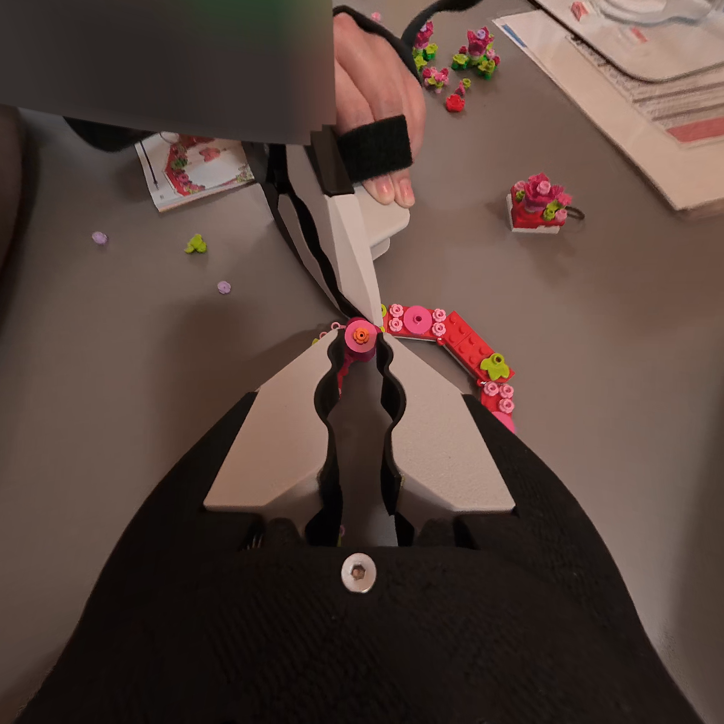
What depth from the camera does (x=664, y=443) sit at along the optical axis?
16.4 cm

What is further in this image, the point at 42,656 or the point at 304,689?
the point at 42,656

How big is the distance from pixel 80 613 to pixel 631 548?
10.04 inches

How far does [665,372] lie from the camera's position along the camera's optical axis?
0.178 m

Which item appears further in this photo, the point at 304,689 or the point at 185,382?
the point at 185,382

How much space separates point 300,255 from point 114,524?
0.173m

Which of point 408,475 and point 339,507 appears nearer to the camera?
point 408,475

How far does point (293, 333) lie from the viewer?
0.608ft

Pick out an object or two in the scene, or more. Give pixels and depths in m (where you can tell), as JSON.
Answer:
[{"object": "red lego ring", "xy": [466, 344]}, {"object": "lime leaf", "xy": [196, 244], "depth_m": 0.199}, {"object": "pink flower", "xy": [360, 336], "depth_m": 0.147}, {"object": "instruction booklet", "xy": [200, 172], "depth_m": 0.229}]

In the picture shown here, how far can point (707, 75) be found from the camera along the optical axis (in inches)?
11.11

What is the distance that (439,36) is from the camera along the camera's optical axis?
0.303 m

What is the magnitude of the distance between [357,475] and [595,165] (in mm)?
296

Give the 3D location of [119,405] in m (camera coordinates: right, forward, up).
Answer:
(-0.133, 0.167, -0.024)

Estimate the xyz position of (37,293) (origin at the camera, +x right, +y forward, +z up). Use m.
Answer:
(-0.204, 0.191, 0.043)

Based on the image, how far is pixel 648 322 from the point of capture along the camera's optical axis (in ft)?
0.624

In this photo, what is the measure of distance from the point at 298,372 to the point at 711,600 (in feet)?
0.699

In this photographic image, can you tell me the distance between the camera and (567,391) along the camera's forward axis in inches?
6.85

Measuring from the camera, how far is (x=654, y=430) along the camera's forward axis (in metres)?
0.167
